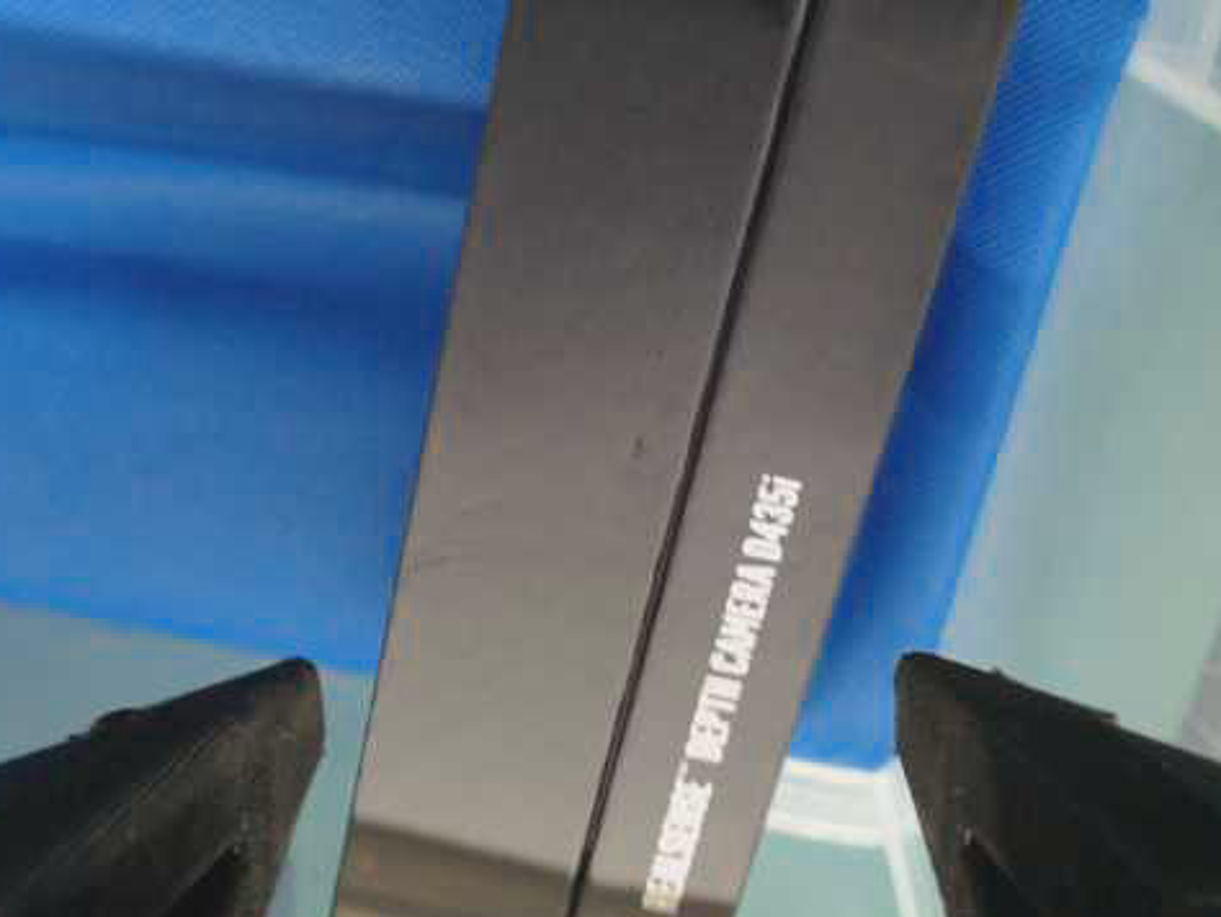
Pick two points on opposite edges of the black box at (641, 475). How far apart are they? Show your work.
True size ≈ 5.1 cm
Edges: (432, 424), (855, 528)
Apparent size = √((855 − 432)² + (528 − 424)²) = 436 px
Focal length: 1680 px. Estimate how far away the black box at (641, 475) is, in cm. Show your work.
Distance from the camera = focal length × true size ÷ apparent size = 1680 × 5.1 ÷ 436 = 19.7 cm
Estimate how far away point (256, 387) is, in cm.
27.4
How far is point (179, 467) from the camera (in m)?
0.281
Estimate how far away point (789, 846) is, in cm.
35.9
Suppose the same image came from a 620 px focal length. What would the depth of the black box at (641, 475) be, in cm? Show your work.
Distance from the camera = focal length × true size ÷ apparent size = 620 × 5.1 ÷ 436 = 7.3 cm
